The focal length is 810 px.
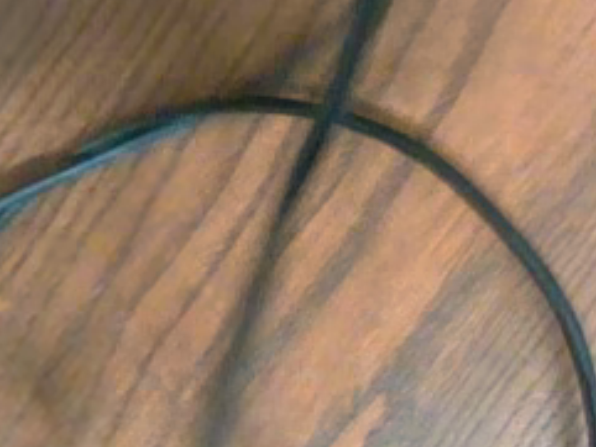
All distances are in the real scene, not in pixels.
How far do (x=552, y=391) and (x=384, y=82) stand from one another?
9.6 centimetres

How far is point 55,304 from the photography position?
8.73 inches

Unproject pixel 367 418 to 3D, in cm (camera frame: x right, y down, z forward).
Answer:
(1.9, 5.4, 21.8)

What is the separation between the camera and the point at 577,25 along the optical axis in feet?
0.74

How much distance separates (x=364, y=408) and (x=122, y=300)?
0.07 meters

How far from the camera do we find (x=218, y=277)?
22.1 centimetres

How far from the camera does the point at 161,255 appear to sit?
0.729 ft

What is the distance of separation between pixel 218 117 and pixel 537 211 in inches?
3.57

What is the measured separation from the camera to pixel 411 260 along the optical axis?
22.1 centimetres

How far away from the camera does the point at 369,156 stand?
22.3cm

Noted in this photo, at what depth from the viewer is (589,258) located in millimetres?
220

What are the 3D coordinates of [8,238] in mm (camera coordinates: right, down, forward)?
(-82, 4, 223)

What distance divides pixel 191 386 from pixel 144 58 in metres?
0.09

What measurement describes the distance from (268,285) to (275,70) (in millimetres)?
59

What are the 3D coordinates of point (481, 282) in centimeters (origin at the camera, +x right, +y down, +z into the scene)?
(4.9, 1.6, 22.0)

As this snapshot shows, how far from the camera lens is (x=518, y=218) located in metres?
0.22

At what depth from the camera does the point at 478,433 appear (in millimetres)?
217

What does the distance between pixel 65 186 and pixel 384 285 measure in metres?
0.09
